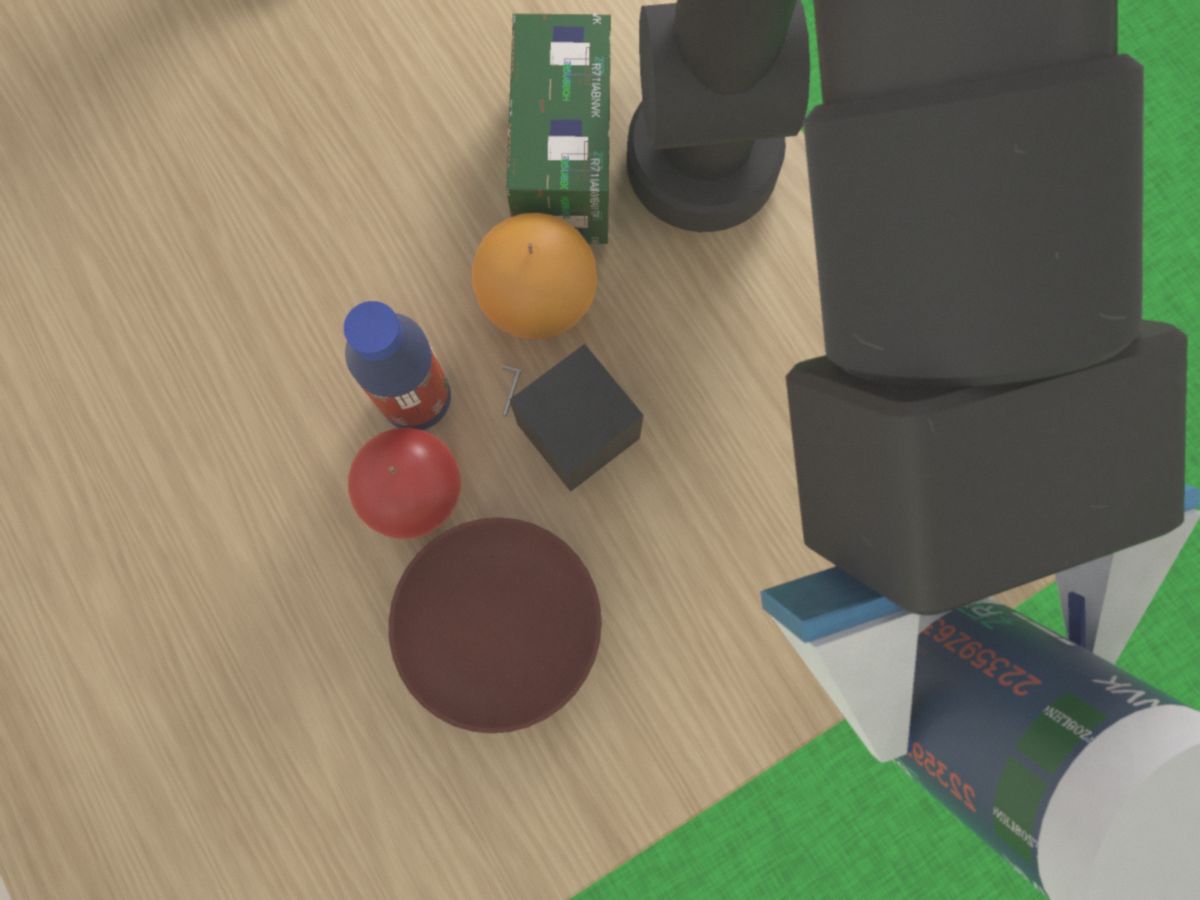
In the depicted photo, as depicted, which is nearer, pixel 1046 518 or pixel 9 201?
pixel 1046 518

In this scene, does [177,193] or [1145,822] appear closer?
[1145,822]

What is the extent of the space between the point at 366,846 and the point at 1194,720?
49.9 centimetres

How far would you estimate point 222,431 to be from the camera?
0.66m

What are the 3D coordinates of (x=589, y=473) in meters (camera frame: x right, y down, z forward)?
(-0.007, 0.015, 0.642)

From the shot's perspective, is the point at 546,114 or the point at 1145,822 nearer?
the point at 1145,822

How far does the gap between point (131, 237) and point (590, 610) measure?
41.5cm

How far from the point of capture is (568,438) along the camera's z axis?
59.9cm

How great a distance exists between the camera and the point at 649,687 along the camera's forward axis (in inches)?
24.48

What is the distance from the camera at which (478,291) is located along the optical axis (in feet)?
2.06

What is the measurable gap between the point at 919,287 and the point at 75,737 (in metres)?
0.60

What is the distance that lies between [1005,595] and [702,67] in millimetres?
376

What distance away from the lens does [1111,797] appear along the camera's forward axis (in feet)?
0.70

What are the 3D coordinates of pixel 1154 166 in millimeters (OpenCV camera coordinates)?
(868, -444, 1553)

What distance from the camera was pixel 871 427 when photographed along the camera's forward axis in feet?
0.73

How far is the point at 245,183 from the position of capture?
2.308 ft

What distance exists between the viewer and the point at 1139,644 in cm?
138.0
